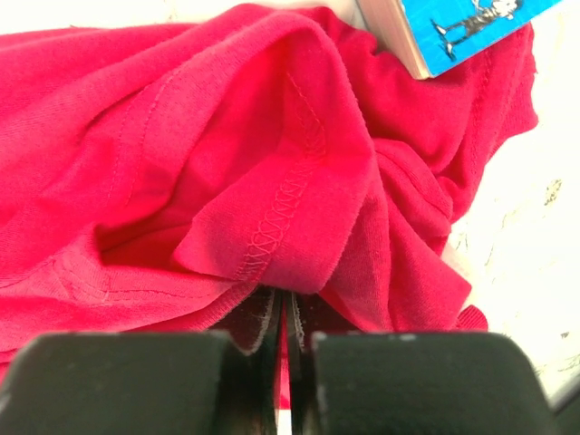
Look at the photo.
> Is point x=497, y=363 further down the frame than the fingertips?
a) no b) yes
b
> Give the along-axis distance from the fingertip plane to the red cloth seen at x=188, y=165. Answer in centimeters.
0.8 centimeters
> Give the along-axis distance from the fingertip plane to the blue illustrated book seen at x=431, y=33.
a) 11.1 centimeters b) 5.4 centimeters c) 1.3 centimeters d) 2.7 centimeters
c
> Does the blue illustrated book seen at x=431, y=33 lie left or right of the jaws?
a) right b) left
a
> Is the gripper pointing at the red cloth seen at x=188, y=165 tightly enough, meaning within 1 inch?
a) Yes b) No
b
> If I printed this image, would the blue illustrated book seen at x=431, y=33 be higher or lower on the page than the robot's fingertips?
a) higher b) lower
a
